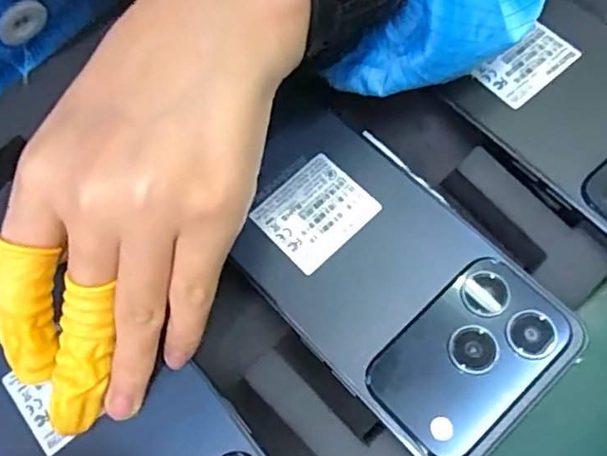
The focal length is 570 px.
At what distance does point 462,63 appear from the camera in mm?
209

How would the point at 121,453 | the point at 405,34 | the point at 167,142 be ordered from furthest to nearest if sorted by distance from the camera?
the point at 405,34
the point at 121,453
the point at 167,142

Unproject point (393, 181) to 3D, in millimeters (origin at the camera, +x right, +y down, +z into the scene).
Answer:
(36, -18, 226)

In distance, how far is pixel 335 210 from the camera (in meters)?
0.22

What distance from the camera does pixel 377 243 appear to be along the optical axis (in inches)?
8.56

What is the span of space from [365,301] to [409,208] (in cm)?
4.1

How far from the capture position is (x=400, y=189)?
0.22 m

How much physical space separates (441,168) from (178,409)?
147 mm

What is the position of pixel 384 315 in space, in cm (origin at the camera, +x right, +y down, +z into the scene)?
(2.9, 3.2, 20.6)

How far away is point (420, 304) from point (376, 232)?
0.107 ft

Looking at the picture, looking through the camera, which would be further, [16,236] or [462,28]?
[462,28]

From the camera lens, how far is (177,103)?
163 millimetres

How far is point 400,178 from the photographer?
0.23 meters

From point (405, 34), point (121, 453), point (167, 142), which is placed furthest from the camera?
point (405, 34)

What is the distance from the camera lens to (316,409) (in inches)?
7.85

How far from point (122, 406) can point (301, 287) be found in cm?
7.6

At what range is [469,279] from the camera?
8.07 inches

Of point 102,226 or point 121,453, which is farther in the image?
point 121,453

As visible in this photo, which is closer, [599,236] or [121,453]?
[121,453]

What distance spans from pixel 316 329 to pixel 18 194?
108 millimetres

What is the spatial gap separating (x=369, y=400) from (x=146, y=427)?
7.9 centimetres

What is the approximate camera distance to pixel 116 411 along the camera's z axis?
19.6 cm

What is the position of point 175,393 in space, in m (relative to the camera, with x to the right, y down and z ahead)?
(-0.046, 0.059, 0.201)
